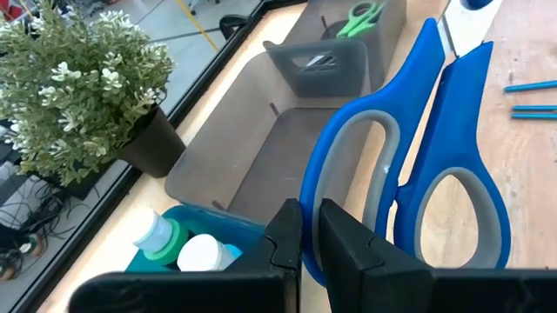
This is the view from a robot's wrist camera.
How long would a straight line from the spot at (513, 276) to the spot at (134, 218) be?
A. 21.7 centimeters
B. 2.2 centimeters
C. 4.8 centimeters
D. 10.2 centimeters
A.
Range to the spot at (513, 276)?
A. 3.4 centimeters
B. 6.8 centimeters
C. 13.3 centimeters
A.
Looking at this photo, is the spot at (513, 41) or the spot at (447, 60) farther from where the picture was taken?
A. the spot at (513, 41)
B. the spot at (447, 60)
A.
Checking: how far is the spot at (206, 171) from my camera right now?
A. 15.0 centimeters
B. 27.8 centimeters
B.
Need to know the nearer one: the spot at (297, 87) or the spot at (451, 55).
A. the spot at (451, 55)
B. the spot at (297, 87)
A.
